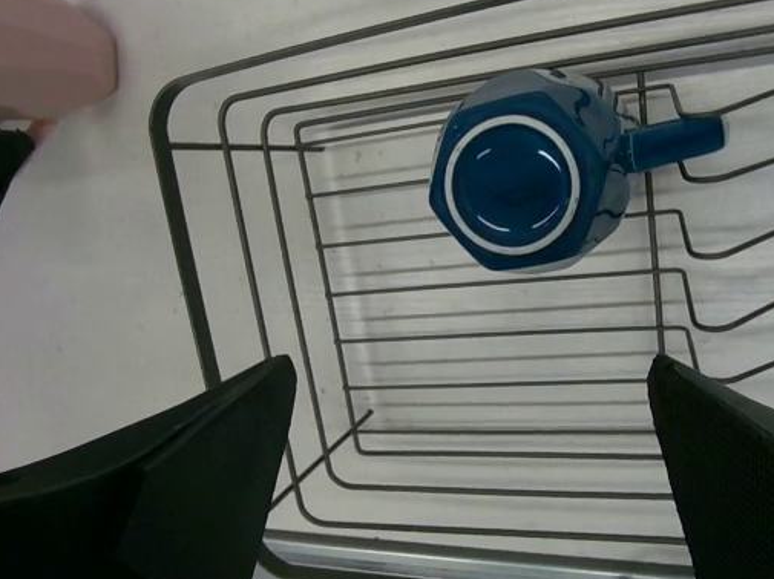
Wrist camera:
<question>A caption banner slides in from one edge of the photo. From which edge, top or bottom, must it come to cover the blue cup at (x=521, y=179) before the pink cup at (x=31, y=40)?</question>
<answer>bottom</answer>
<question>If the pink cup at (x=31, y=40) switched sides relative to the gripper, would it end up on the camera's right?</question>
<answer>yes</answer>
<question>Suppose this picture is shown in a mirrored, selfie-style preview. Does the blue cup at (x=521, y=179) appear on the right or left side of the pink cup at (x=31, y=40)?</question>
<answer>left</answer>
